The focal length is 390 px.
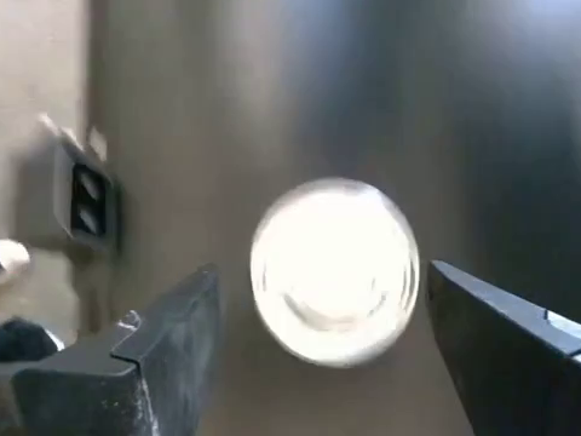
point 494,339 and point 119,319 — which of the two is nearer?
point 494,339

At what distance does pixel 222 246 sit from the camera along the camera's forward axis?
23.1 centimetres

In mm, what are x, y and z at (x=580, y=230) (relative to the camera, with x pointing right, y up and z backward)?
(175, -8, -231)

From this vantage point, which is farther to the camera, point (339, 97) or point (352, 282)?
point (339, 97)

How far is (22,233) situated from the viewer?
18.0 cm

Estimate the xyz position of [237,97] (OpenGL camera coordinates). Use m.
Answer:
(-0.034, 0.079, -0.257)

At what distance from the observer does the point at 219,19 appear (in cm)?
27.2

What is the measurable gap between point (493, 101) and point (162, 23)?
230 millimetres

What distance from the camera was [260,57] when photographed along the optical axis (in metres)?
0.27

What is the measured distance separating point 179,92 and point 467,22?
8.03 inches

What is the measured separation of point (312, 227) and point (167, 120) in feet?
0.41

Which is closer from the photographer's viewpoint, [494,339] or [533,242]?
[494,339]

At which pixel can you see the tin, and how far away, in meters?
(333, 269), 0.188 meters

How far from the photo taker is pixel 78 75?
262mm

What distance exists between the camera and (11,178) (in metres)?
0.19

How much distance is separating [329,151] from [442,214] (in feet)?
0.26

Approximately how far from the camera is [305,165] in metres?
0.24

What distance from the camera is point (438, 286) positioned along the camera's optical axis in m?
0.10
